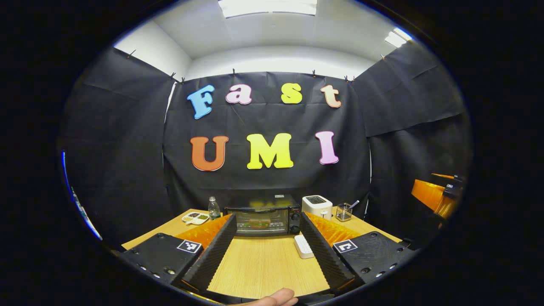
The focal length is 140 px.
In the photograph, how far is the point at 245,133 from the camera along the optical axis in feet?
3.256

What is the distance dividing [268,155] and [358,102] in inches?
38.90

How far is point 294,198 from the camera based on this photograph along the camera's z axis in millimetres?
923

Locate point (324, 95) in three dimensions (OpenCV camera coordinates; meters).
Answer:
(0.478, -0.605, 1.024)

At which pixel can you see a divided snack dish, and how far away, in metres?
(196, 217), 0.637 metres

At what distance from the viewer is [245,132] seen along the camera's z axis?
993mm

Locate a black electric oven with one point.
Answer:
(263, 220)

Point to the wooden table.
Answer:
[263, 267]

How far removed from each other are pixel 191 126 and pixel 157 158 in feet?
1.307

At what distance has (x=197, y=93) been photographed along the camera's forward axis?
3.140 ft

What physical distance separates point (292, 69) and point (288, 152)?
95.8 centimetres

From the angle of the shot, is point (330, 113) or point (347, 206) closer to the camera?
point (347, 206)

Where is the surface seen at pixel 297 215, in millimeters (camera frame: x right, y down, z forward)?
(109, 272, 495)

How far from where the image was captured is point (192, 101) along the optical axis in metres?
0.951

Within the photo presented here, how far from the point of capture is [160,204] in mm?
703

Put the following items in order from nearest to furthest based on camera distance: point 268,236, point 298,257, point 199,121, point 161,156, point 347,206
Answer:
point 298,257 < point 268,236 < point 347,206 < point 161,156 < point 199,121

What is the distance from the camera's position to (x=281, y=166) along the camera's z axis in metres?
0.968

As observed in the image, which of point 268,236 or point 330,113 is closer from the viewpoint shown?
point 268,236

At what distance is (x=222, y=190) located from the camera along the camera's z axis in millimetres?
907

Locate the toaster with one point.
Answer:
(316, 206)

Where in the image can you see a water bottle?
[213,208]

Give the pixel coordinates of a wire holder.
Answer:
[343, 211]

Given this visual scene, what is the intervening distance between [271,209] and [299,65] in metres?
1.473
